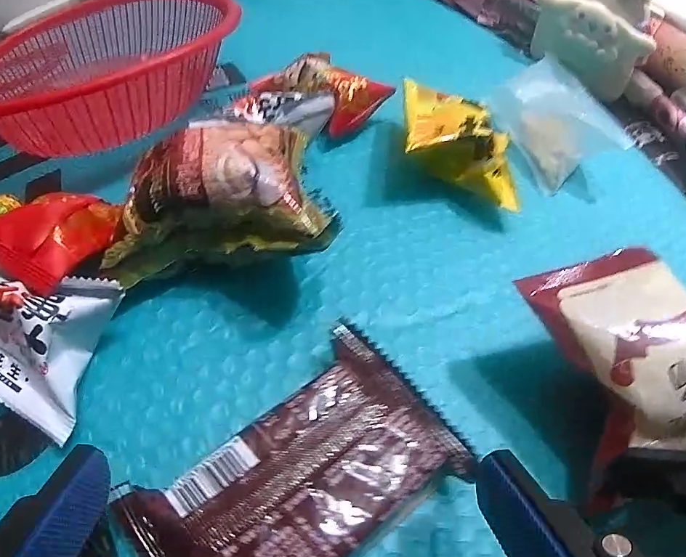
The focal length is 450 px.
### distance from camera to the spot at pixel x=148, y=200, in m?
0.140 metres.

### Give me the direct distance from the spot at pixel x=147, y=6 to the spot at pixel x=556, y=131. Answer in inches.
11.3 inches.

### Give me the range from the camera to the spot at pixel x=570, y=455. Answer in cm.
14.2 centimetres.

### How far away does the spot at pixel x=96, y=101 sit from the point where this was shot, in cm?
17.1 centimetres.

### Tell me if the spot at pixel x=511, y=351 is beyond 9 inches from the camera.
Nope.

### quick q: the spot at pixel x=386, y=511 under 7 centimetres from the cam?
Nope.

